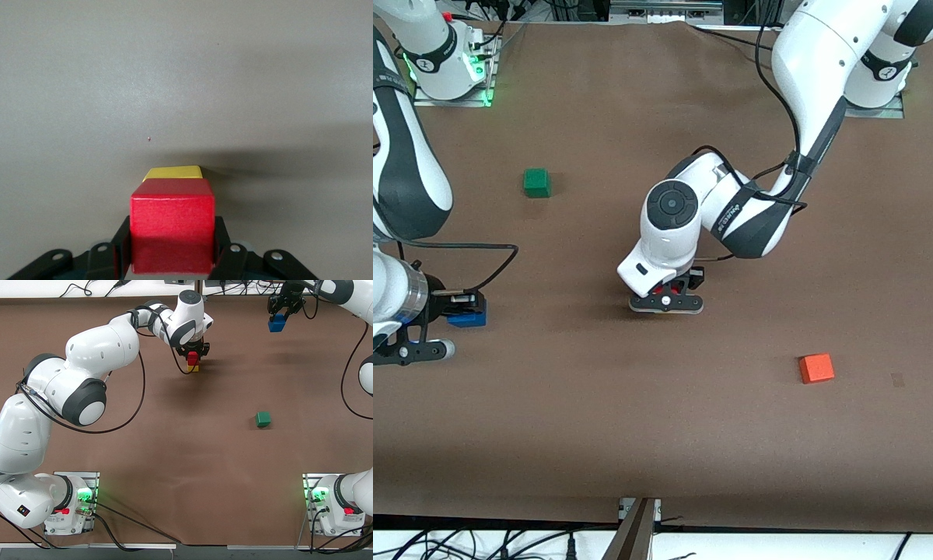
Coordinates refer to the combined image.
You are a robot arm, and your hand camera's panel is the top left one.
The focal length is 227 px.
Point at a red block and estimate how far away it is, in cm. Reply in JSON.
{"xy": [173, 225], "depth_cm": 13.4}
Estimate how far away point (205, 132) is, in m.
0.223
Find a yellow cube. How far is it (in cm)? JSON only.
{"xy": [173, 173], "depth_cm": 19.8}
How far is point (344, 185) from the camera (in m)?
0.231
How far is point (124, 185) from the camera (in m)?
0.227
